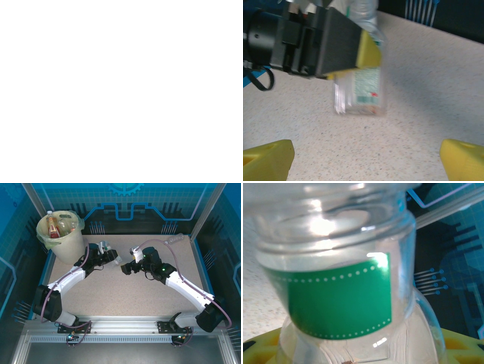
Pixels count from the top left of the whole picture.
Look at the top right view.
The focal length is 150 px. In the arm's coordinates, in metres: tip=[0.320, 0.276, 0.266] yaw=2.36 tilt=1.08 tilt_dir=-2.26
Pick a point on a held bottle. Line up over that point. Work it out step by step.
Held bottle: at (361, 88)
Where the gripper would land: (387, 180)
Offset right in the image ≈ -0.010 m
Offset up in the image ≈ 0.068 m
Image right, in the arm's axes = (cos(yaw), sin(yaw)) = (cos(2.36), sin(2.36)) = (-0.710, 0.704)
Image up, in the arm's axes = (-sin(yaw), cos(yaw)) = (-0.704, -0.710)
Move = offset right × image right + offset up × image up = -0.010 × (-0.710, 0.704) + 0.068 × (-0.704, -0.710) = (-0.041, -0.055) m
New position = tip + move = (0.320, 0.276) + (-0.041, -0.055) = (0.279, 0.221) m
Length of the move = √((-0.041)² + (-0.055)²) = 0.069 m
Already lined up (within 0.02 m)? 0.069 ≥ 0.02, so no
